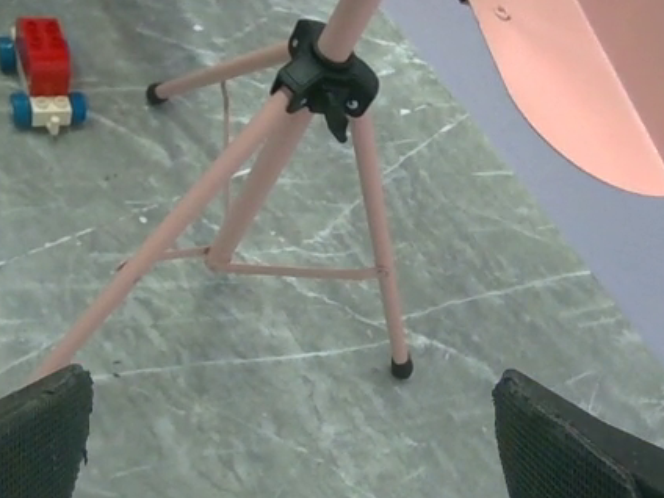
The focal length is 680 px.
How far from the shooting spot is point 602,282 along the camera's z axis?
2.654ft

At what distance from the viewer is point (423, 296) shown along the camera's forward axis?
0.687 metres

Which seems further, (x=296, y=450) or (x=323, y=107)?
(x=296, y=450)

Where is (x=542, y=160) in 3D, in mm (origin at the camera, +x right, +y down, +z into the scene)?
(247, -103, 814)

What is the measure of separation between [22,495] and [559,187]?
0.778m

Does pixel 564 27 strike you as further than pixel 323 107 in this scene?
No

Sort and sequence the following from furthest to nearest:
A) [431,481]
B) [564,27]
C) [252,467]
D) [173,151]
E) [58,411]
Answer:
1. [173,151]
2. [431,481]
3. [252,467]
4. [564,27]
5. [58,411]

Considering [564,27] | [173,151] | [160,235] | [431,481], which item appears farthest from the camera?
[173,151]

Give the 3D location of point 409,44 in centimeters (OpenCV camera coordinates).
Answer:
(9.7, -25.8, 88.4)

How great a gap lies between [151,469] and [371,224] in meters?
0.244

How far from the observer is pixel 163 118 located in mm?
665

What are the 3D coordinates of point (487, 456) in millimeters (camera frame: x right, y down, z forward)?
(144, 192, 622)

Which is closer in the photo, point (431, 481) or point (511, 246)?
point (431, 481)

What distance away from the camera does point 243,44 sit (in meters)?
0.759

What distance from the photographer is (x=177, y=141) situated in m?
0.656

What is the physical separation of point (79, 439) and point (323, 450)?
1.447 ft

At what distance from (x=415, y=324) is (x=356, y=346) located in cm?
7.4

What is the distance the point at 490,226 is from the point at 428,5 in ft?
0.959

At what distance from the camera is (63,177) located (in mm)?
588

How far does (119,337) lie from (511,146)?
52.7cm

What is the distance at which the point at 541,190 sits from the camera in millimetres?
828

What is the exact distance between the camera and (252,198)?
47.5cm

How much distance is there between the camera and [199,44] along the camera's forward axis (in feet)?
2.401
